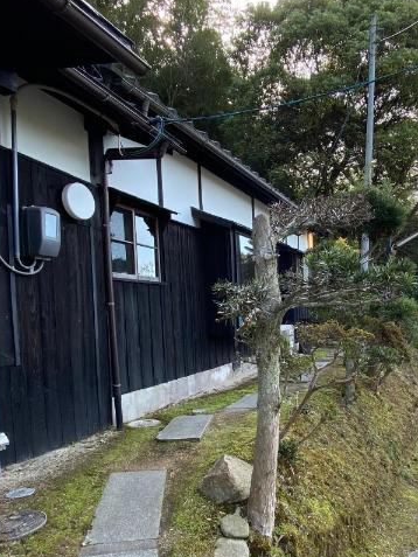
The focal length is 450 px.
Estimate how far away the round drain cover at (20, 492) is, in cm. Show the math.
Edges: (5, 496), (36, 489)
Physical size ≈ 24.0 cm
Size in pixels = √((36 - 5)² + (496 - 489)²) = 32 px
Depth = focal length × physical size / size in pixels = 450 × 24.0 / 32 = 337.5 cm
